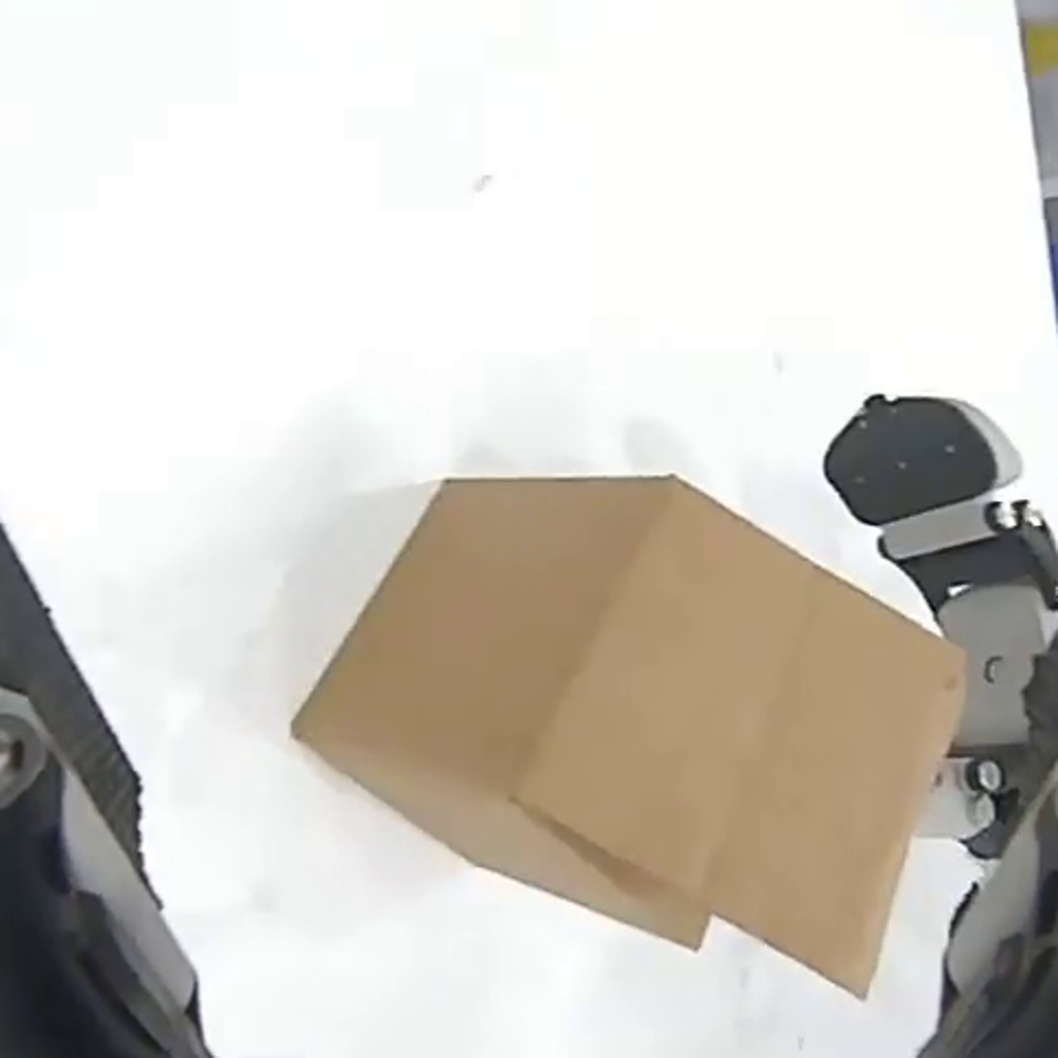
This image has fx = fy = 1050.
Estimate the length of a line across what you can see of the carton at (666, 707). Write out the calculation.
Physical size ≈ 14.1 cm
Edge pixels: (375, 590), (919, 809)
Size in pixels = √((919 - 375)² + (809 - 590)²) = 586 px
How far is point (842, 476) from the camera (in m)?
0.346
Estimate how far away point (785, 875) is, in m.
0.217
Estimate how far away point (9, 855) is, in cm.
6.9
